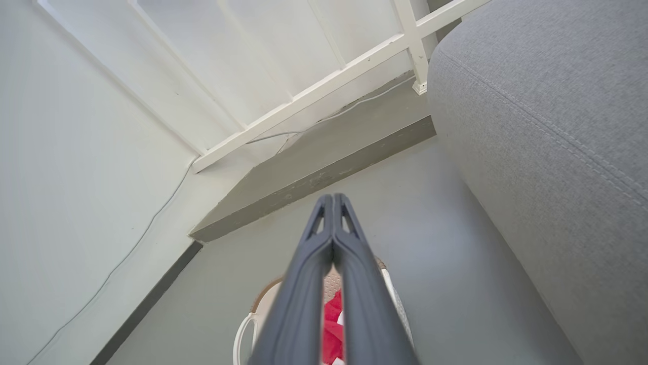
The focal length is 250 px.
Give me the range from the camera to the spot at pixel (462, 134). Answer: around 340 millimetres
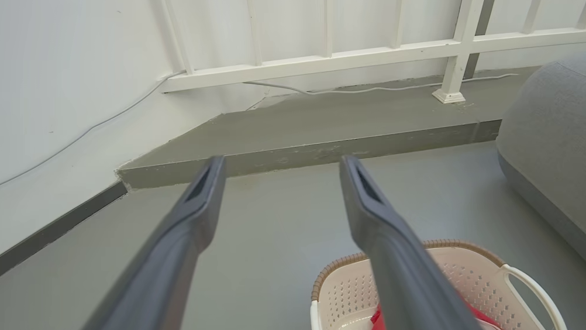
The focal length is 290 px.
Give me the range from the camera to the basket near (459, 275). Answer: around 483 millimetres
